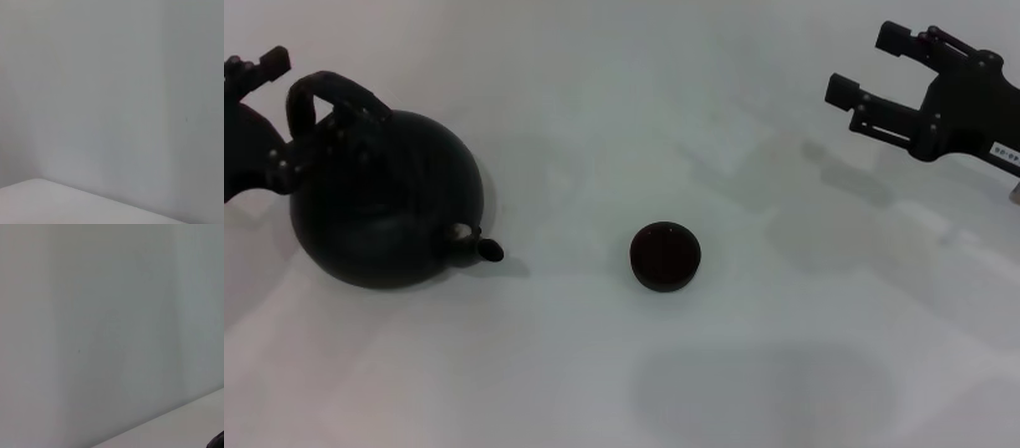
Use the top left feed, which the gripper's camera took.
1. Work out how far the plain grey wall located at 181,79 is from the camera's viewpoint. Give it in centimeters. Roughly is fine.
about 51 centimeters
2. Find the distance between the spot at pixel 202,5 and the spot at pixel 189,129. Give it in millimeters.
about 166 millimeters
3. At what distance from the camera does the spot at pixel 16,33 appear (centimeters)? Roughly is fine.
about 79 centimeters
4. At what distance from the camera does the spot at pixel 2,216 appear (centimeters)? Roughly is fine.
about 69 centimeters
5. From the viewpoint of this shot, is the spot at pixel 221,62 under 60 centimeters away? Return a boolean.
true
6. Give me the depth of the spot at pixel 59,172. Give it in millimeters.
about 795 millimeters
